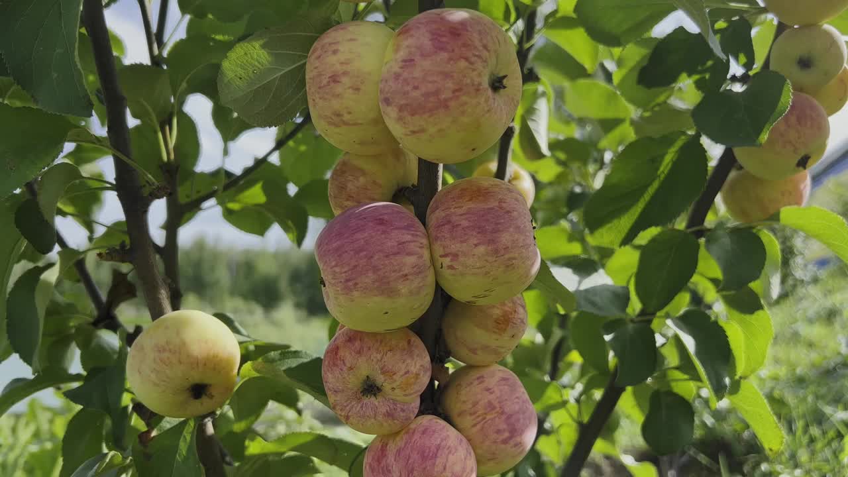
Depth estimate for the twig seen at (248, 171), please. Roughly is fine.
49 centimeters.

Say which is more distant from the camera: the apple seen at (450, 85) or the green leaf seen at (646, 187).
The green leaf.

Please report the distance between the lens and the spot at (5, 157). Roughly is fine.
38 centimeters.

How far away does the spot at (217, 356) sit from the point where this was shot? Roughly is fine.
40 centimeters.

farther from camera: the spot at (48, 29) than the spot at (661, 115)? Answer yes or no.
No.

